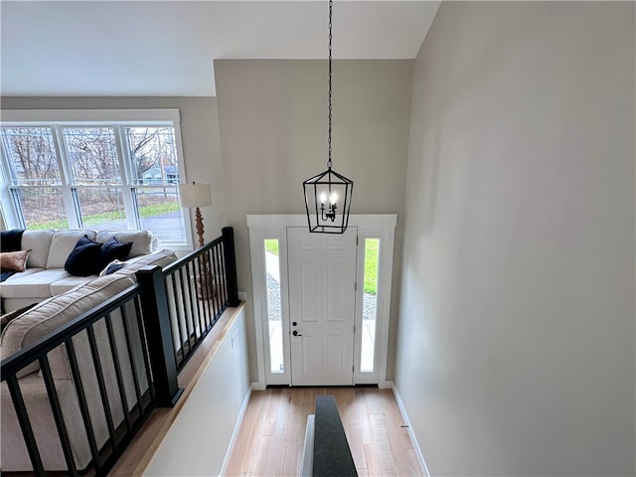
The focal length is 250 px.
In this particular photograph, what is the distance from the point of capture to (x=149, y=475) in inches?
47.3

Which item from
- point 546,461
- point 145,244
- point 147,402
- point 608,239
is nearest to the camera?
point 608,239

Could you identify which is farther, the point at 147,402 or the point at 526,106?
the point at 147,402

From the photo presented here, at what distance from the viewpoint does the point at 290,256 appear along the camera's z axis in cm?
283

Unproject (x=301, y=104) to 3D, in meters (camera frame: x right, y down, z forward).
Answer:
(-0.16, -1.32, 2.50)

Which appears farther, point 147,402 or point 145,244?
point 145,244

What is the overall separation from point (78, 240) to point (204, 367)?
3.47m

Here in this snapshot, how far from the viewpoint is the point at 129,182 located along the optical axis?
13.3 ft

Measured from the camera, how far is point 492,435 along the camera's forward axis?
1.30 meters

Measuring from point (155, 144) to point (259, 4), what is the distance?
2.89 metres

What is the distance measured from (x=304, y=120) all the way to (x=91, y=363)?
2416 mm

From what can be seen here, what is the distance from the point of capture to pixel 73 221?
415 cm

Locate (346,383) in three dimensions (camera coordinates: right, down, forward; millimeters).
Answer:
(354, 1806, 3148)

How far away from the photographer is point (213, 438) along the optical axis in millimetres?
2010

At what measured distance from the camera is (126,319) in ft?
4.32

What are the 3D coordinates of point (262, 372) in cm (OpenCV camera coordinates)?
(-68, 164, 309)

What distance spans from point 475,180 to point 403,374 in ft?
7.34

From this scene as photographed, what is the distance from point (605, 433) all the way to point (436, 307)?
1191mm

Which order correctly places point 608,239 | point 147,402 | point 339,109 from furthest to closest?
point 339,109
point 147,402
point 608,239

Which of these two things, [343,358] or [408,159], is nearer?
[408,159]

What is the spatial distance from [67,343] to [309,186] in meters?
2.10

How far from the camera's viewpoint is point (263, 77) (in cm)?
245

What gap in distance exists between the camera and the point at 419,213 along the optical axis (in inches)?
91.2
